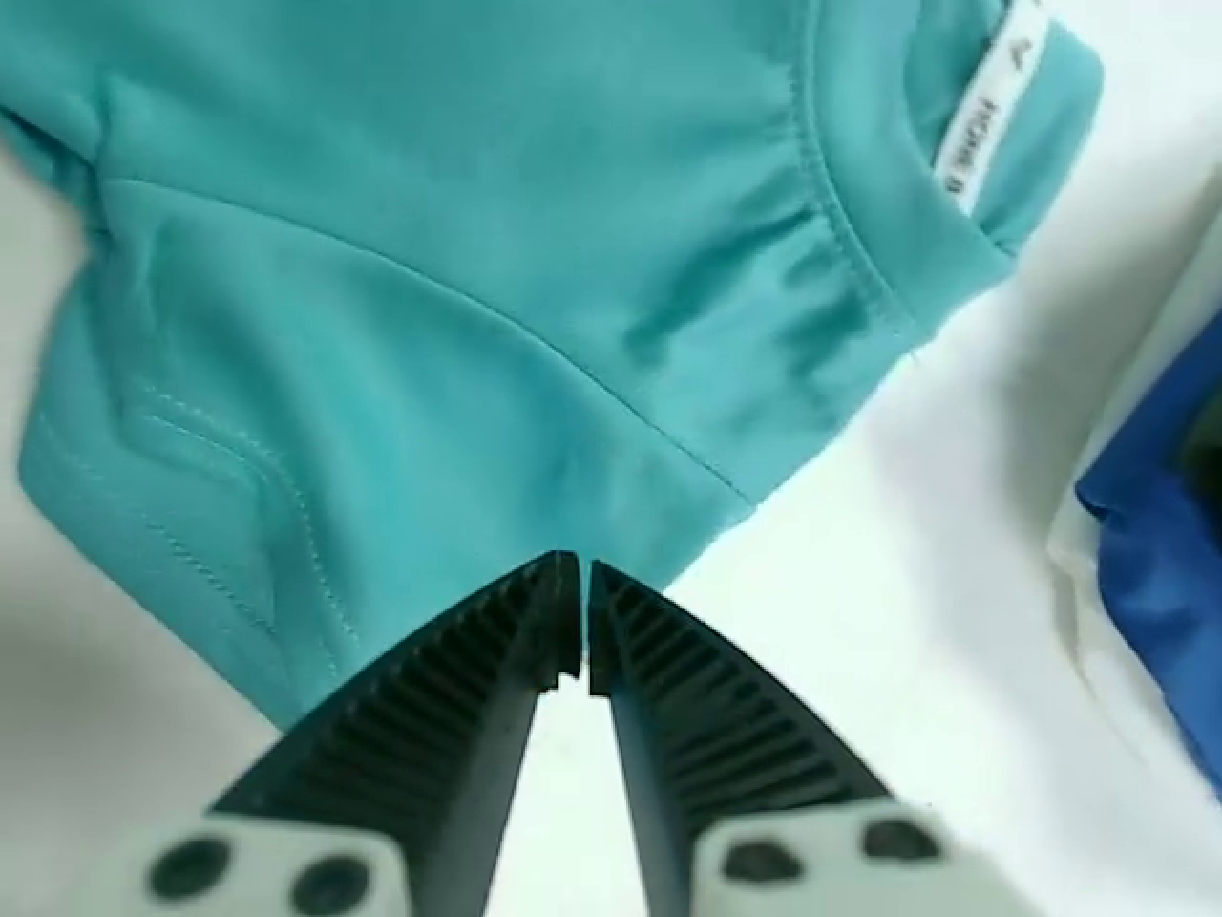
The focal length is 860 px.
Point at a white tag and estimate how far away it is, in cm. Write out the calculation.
Pixel: (1003, 77)
Edges: (967, 91), (1014, 112)
Size in the image = √((1014 − 967)² + (112 − 91)²) = 51 px
Real size ≈ 1.1 cm
Depth = focal length × real size / size in the image = 860 × 1.1 / 51 = 18.5 cm
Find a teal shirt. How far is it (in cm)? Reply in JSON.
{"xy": [461, 287], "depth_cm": 17.1}
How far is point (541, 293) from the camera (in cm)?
17.3
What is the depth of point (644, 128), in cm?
17.1
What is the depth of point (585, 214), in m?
0.172
